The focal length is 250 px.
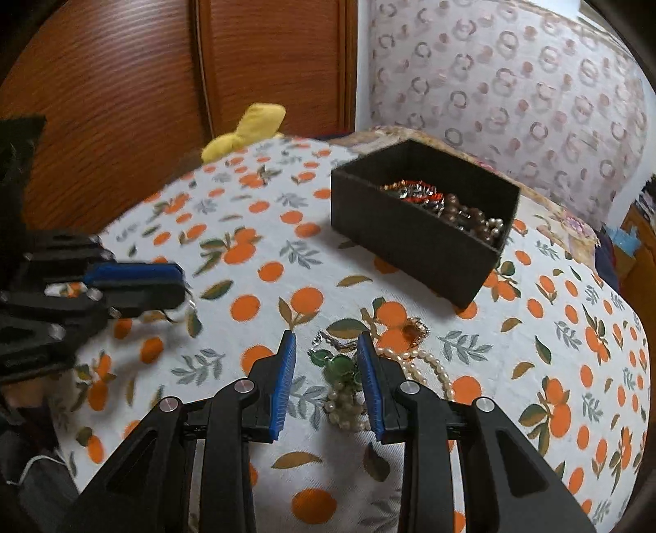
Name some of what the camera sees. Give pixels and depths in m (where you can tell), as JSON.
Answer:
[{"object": "green pendant", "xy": [338, 367], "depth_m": 0.129}, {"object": "pearl necklace", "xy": [439, 370]}]

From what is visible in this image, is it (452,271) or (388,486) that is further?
(452,271)

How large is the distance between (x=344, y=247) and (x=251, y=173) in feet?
0.604

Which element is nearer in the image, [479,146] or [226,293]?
[226,293]

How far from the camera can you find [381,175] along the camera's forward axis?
0.222 metres

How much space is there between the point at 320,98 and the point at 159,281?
1177 millimetres

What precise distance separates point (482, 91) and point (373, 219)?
6.409 ft

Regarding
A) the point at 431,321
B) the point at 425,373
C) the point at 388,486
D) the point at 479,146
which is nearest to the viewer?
the point at 388,486

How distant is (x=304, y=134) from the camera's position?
100.6cm

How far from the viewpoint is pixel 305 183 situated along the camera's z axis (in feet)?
0.893

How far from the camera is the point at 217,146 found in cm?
46.5

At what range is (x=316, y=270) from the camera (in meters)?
0.184

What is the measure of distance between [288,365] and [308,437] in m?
0.047

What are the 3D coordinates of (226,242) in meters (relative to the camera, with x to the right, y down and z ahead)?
(-0.088, -0.030, 0.208)

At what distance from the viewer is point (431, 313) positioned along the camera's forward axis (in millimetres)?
158

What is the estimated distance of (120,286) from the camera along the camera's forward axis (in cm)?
9.0

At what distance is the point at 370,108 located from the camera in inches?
73.09

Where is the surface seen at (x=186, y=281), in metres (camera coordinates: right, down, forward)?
(-0.111, 0.004, 0.178)
